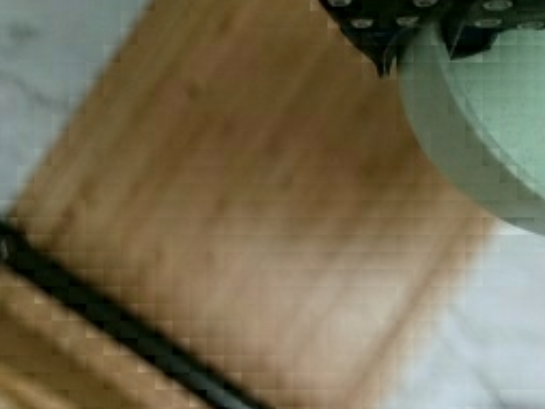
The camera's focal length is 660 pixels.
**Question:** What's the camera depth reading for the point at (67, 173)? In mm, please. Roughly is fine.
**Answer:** That's 471 mm.

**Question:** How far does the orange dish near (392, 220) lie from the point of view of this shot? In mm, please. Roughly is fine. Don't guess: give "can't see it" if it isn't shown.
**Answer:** can't see it

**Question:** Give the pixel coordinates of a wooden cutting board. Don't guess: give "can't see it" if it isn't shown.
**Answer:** (242, 209)

